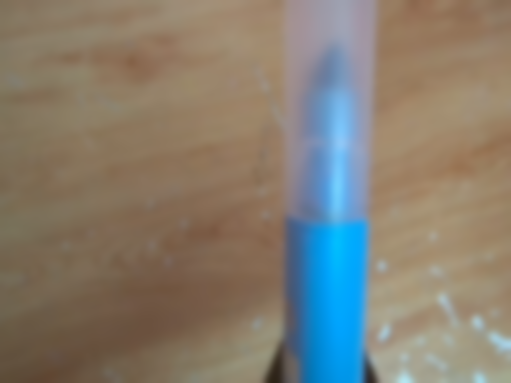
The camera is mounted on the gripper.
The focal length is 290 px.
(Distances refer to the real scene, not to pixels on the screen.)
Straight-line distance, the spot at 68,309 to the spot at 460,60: 40.0 cm.
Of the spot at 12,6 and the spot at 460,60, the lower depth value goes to the spot at 460,60.
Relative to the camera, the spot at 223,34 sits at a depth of 31.2 cm.
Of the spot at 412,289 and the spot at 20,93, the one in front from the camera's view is the spot at 412,289.
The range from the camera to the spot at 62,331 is 23.8 cm.
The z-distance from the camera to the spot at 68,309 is 24.2 cm.
